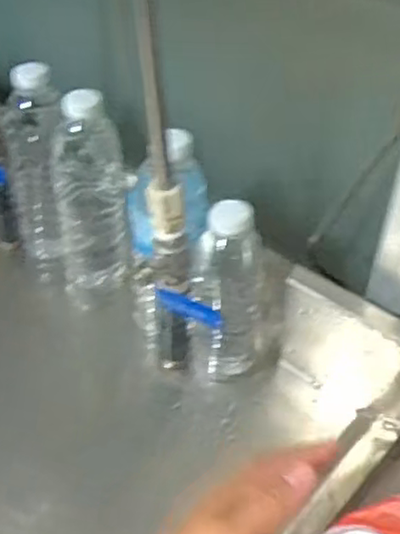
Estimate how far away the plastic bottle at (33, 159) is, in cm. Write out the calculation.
Endpoints: (38, 61), (41, 281)
True size ~ 22.3 cm
Apparent size = sqrt((41 - 38)**2 + (281 - 61)**2) = 220 px
Focal length ~ 680 px
Distance = focal length * true size / apparent size = 680 * 22.3 / 220 = 68.9 cm
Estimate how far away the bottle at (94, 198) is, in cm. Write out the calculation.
Endpoints: (76, 89), (103, 304)
True size ~ 21.0 cm
Apparent size = sqrt((103 - 76)**2 + (304 - 89)**2) = 217 px
Distance = focal length * true size / apparent size = 680 * 21.0 / 217 = 65.8 cm
